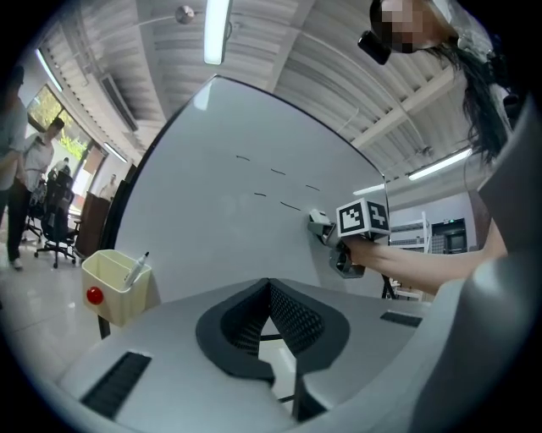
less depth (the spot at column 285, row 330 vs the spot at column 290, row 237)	spot at column 285, row 330
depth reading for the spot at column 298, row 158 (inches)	16.9
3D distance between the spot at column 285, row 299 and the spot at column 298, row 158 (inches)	17.6
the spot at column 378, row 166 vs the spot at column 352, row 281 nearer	spot at column 352, row 281
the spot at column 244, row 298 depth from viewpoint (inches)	2.9
